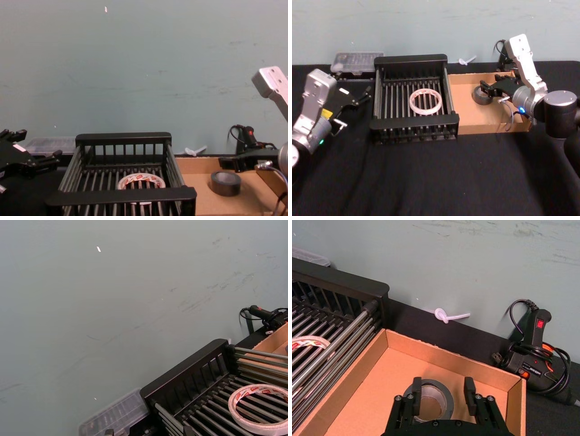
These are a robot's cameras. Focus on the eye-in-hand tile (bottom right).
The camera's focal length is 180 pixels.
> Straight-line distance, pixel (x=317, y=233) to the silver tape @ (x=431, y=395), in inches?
Roughly 14.6 inches.
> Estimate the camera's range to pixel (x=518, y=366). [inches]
Roughly 9.0 inches.
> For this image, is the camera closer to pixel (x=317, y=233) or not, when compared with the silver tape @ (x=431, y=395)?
No.
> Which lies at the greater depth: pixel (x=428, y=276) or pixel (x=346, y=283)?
Pixel (x=428, y=276).
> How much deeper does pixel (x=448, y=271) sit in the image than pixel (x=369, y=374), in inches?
Roughly 1.5 inches.
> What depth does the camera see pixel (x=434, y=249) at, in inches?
Roughly 10.5 inches.
